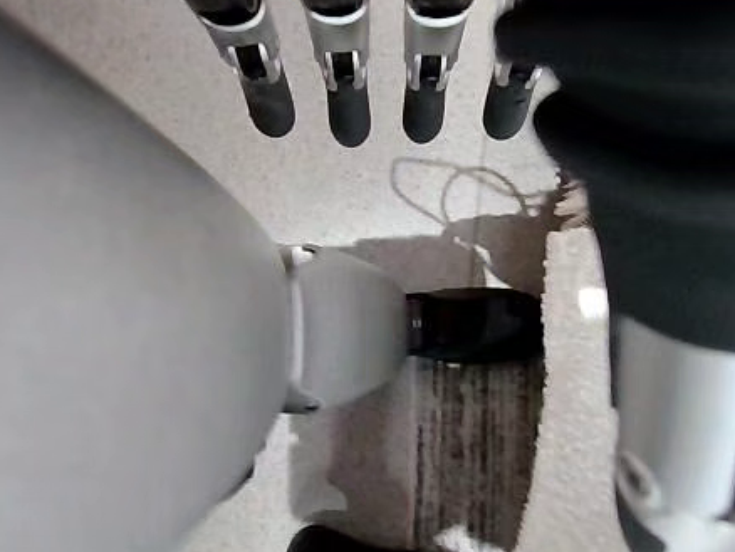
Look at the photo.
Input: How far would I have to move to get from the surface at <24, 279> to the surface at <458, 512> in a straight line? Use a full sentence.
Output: Measured in 3D, the distance from the surface at <24, 279> to the surface at <458, 512> is 20.3 inches.
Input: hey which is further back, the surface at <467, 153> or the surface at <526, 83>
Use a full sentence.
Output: Between the surface at <467, 153> and the surface at <526, 83>, the greater distance from the camera belongs to the surface at <467, 153>.
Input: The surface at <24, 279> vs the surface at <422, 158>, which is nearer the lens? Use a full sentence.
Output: Comparing how far the surface at <24, 279> and the surface at <422, 158> are from the camera, the nearer is the surface at <24, 279>.
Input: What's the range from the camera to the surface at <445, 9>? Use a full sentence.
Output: The camera is separated from the surface at <445, 9> by 5.6 inches.
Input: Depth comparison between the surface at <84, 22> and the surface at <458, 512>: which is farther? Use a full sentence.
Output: From the camera's viewpoint, the farther of the surface at <84, 22> and the surface at <458, 512> is the surface at <84, 22>.
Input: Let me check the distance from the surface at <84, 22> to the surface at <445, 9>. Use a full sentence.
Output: The distance from the surface at <84, 22> to the surface at <445, 9> is 24.5 inches.
